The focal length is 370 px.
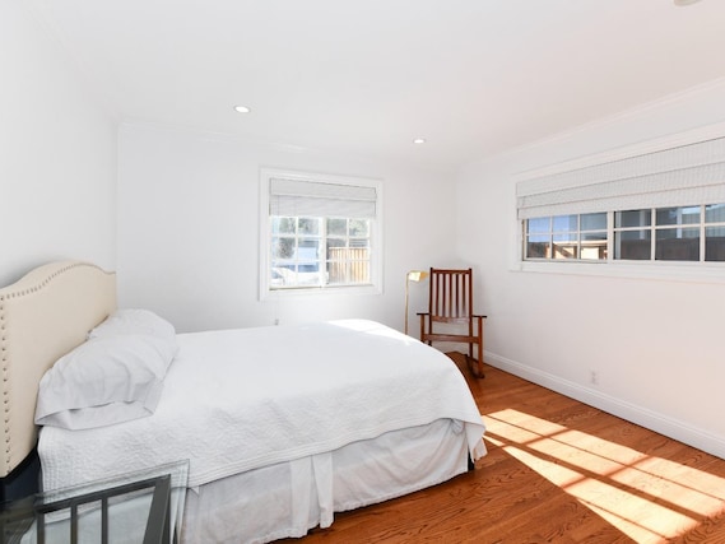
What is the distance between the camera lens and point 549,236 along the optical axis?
12.0ft

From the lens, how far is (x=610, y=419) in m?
2.86

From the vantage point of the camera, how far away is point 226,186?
3669mm

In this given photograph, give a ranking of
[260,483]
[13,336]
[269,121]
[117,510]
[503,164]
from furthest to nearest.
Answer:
[503,164]
[269,121]
[260,483]
[13,336]
[117,510]

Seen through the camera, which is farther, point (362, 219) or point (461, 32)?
point (362, 219)

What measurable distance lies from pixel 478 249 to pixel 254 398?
339cm

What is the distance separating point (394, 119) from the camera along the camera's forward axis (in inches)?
121

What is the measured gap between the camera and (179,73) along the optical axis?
2401mm

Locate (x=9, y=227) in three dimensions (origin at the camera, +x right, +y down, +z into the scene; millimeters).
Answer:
(-1492, -189, 1634)

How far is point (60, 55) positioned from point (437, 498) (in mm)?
3215

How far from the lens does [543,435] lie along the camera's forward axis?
8.67 ft

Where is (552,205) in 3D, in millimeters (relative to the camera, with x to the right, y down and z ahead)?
(1853, -645, 3494)

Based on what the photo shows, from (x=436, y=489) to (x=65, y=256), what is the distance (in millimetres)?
2523

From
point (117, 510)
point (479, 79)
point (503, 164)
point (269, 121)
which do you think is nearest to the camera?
point (117, 510)

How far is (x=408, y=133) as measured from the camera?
3410 mm

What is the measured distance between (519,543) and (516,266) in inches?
108

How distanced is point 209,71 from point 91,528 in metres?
2.38

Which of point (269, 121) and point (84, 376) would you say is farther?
point (269, 121)

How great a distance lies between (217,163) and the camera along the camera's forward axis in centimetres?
363

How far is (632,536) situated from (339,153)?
12.6 feet

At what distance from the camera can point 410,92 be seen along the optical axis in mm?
2562

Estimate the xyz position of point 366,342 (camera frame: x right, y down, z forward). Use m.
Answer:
(0.03, 0.51, 2.65)

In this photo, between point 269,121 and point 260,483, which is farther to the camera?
point 269,121
